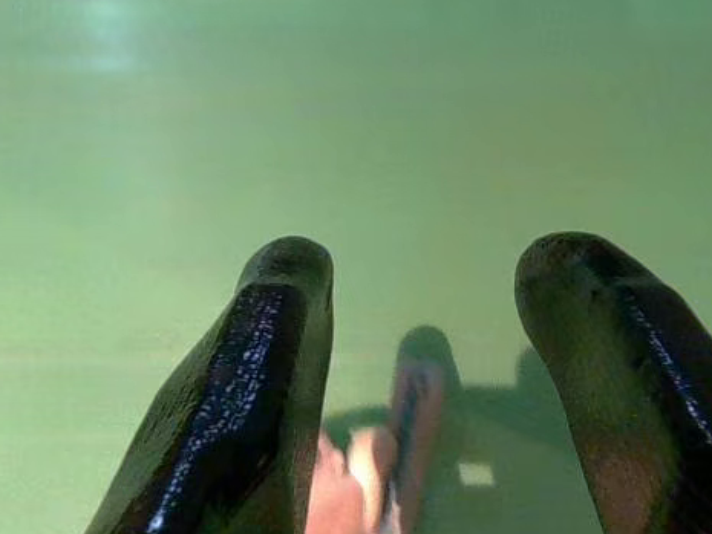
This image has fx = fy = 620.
The distance between the camera and the spot at (x=446, y=332) comes out to 18.7 centimetres.
Depth-wise, of the spot at (x=20, y=129) and the spot at (x=39, y=294), the nearer is the spot at (x=39, y=294).
From where the picture was taken, the spot at (x=299, y=120) is about 23.9 centimetres away.
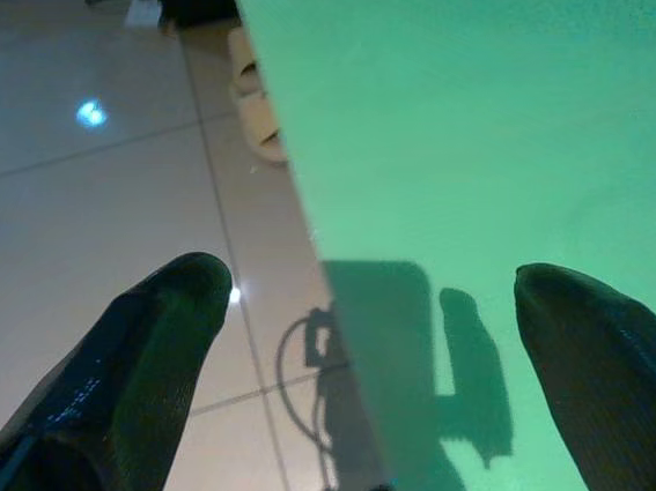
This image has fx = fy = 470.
The distance between the camera and the spot at (x=443, y=357) comes out to 16.9 centimetres.
Depth-wise, of the spot at (x=358, y=354) and the spot at (x=544, y=324), the nearer is the spot at (x=544, y=324).
From where the picture was taken, the spot at (x=118, y=91) is about 93.7 centimetres away.
